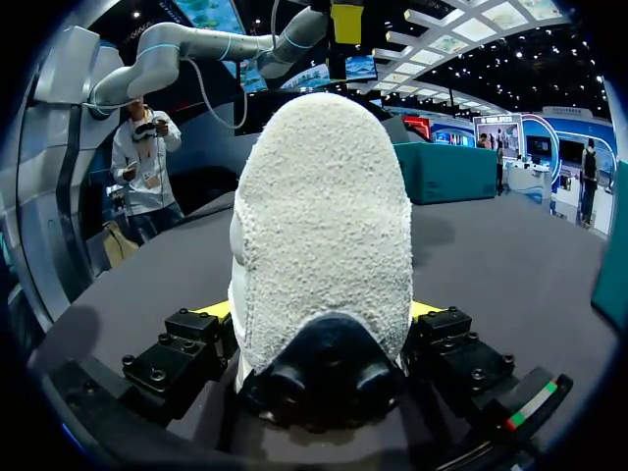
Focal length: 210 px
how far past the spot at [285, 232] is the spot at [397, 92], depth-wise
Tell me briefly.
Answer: Approximately 204.2 in.
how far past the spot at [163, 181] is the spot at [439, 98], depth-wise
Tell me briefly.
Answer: Approximately 161.2 in.
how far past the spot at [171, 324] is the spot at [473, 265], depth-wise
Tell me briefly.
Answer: Approximately 4.5 in.
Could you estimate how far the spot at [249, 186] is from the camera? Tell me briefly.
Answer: Somewhere near 2.6 in.
